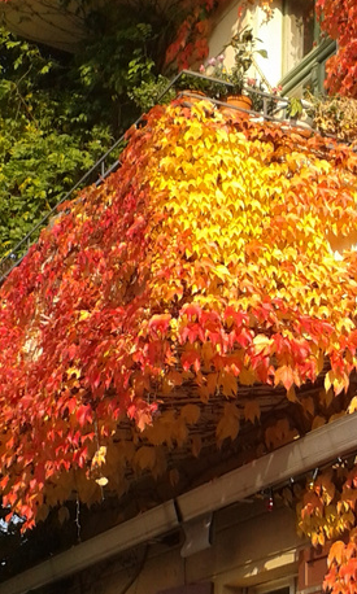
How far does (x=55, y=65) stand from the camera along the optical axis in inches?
504

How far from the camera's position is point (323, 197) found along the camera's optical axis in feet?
24.7

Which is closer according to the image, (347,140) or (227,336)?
(227,336)

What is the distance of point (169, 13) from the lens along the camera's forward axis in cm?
1228

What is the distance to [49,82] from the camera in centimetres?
1291

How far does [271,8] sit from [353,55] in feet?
6.62

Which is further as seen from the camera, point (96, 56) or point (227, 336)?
point (96, 56)

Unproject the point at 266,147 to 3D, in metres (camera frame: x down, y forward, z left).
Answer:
(-0.87, 7.59, -0.51)

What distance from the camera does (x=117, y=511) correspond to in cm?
1037

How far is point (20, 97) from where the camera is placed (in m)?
12.7

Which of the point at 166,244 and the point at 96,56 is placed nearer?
the point at 166,244

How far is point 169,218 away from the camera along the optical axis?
712 cm

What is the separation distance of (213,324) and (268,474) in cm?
124

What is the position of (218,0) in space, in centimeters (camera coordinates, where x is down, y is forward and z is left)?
(-252, 1120, -34)

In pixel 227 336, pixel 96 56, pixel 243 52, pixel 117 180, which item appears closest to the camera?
pixel 227 336

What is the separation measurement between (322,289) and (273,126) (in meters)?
1.09

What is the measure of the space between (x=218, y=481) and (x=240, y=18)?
4.35 meters

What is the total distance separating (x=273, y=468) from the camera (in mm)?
7516

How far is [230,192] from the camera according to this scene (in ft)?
24.0

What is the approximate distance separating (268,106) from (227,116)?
1.37m

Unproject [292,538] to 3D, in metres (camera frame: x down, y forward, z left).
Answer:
(1.46, 7.85, -0.69)

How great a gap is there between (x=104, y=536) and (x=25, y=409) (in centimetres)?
185

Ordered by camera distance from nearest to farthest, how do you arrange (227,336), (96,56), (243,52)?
(227,336)
(243,52)
(96,56)
